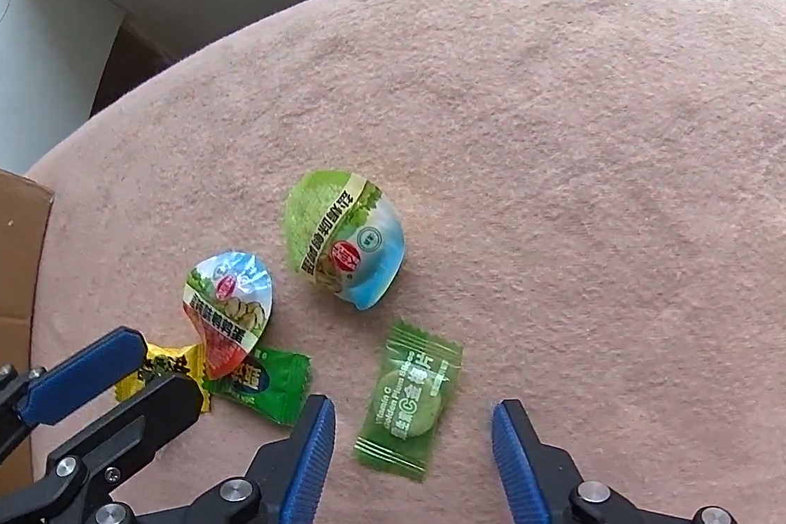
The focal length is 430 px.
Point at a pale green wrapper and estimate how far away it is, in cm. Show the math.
Position in the image: (411, 411)
Endpoints: (373, 389), (443, 411)
Span in pixels = √((443 − 373)² + (411 − 389)²) = 73 px
Real span ≈ 2.3 cm
Distance from the camera = focal length × real span ÷ span in pixels = 430 × 2.3 ÷ 73 = 13.5 cm
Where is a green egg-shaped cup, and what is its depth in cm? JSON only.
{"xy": [347, 243], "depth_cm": 12.4}
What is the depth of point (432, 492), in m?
0.126
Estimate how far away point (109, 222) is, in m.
0.196
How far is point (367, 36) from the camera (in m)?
0.155
